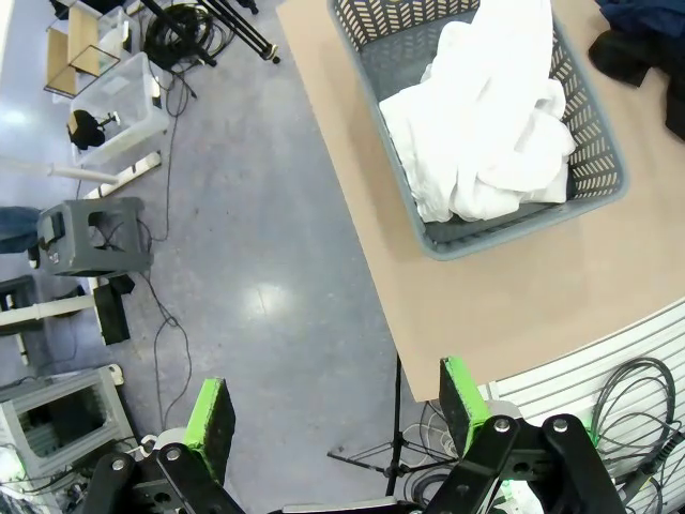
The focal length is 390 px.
(1) Estimate, in the real 3D scene, the distance from pixel (368, 487) to pixel (198, 319). (in metres) Just the number.
Solution: 1.01
(2) From the camera, how far is the tops at (487, 129) in metres? Just the number.
Solution: 0.33
(3) I need the actual distance from pixel (392, 354) to the tops at (487, 129), not the on-screen one. (in metres) Just the number.
Solution: 1.14
(4) What depth would a depth sensor at the camera report for pixel (341, 262) in metres? Just the number.
Solution: 1.39
(5) depth from camera for pixel (347, 180)
(in metres) Just the number.
Solution: 0.48
